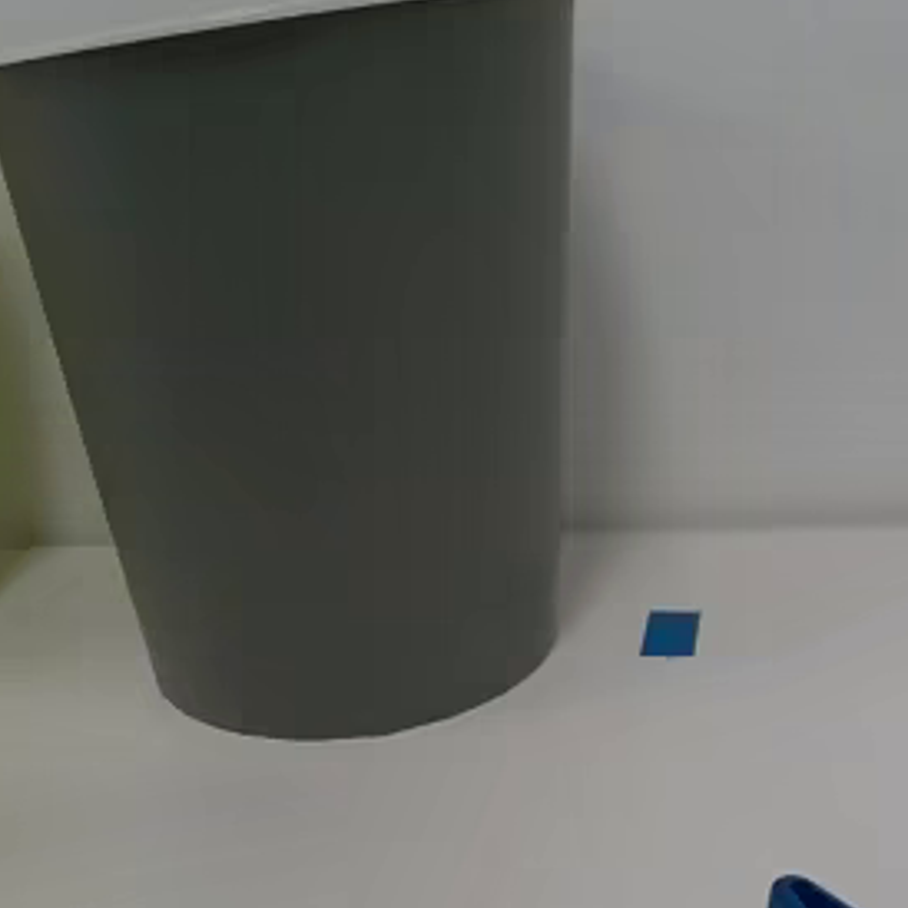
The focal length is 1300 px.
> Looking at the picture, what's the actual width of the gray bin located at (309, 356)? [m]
Around 0.162 m, I'd say.
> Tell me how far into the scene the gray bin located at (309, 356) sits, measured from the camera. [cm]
38.5 cm.
